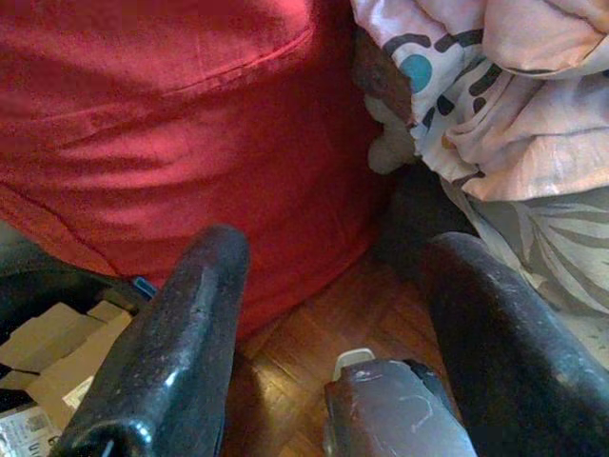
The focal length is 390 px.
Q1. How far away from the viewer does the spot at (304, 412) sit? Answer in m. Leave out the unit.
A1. 0.560

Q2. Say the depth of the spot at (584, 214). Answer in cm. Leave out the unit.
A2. 29.6

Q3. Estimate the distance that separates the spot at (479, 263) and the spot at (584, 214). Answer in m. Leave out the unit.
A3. 0.286

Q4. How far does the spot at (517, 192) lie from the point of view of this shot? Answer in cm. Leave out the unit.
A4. 26.4

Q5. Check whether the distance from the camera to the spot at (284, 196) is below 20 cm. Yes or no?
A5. no

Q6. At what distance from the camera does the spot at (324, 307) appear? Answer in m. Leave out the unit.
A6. 0.621

